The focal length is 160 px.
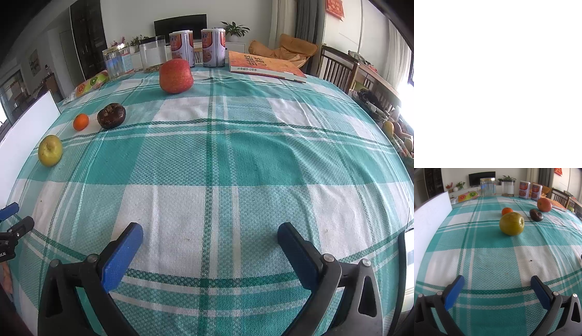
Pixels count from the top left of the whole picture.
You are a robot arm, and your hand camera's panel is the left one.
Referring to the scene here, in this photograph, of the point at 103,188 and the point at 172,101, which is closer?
the point at 103,188

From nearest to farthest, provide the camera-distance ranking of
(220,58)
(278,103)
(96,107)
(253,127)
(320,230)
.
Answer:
(320,230) → (253,127) → (278,103) → (96,107) → (220,58)

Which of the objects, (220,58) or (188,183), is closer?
(188,183)

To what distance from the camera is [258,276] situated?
0.090 m

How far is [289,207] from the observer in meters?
0.120

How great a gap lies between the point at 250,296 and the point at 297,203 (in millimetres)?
85

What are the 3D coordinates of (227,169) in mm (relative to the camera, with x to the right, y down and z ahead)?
(16, -8, 146)

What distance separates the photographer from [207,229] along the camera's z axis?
11.3 cm

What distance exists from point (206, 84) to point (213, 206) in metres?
0.253

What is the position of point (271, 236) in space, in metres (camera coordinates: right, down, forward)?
(0.046, 0.044, 0.106)

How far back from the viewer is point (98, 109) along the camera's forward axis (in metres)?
0.259

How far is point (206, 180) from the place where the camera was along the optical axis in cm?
13.9

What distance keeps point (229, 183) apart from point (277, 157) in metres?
0.061

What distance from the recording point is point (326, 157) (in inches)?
5.99

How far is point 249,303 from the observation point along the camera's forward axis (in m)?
0.079

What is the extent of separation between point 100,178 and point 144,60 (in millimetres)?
424

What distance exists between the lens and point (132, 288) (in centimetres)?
8.4
